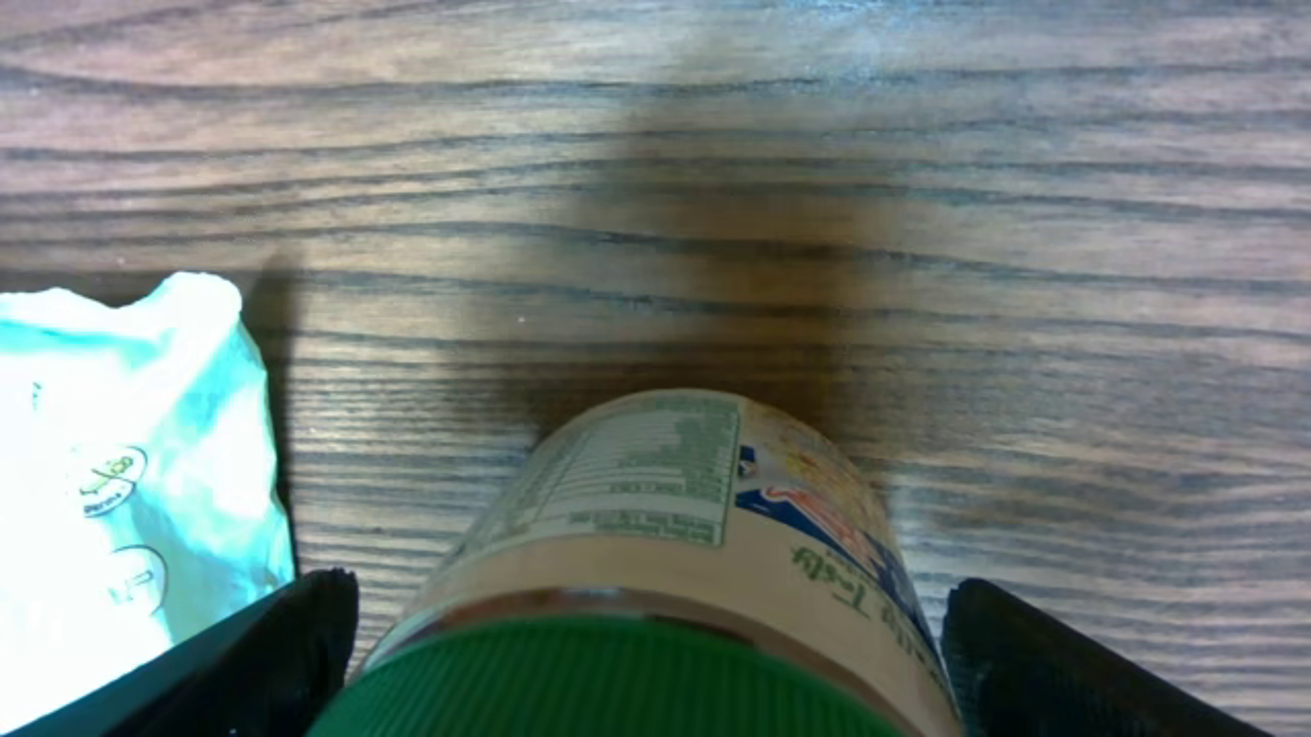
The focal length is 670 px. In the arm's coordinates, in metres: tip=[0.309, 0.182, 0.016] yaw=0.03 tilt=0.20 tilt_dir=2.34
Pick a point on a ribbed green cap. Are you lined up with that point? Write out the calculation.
Ribbed green cap: at (547, 676)
Where the gripper would land: (667, 524)
Error right in the picture ≈ -0.003 m
Error up in the picture ≈ 0.021 m (as if seen from straight overhead; perspective puts the point's pixel below the landing spot)
Picture right, in the arm's axes = (cos(yaw), sin(yaw)) = (cos(0.03), sin(0.03)) = (1.000, 0.030)
Picture up, in the arm's axes = (-sin(yaw), cos(yaw)) = (-0.030, 1.000)
Move = error right * picture right + error up * picture up = -0.003 * (1.000, 0.030) + 0.021 * (-0.030, 1.000) = (-0.004, 0.021) m
Target = tip + move = (0.309, 0.182) + (-0.004, 0.021) = (0.305, 0.203) m
Length of the move = sqrt((-0.004)^2 + 0.021^2) = 0.021 m
Lined up (within 0.02 m)? 0.021 >= 0.02, so no
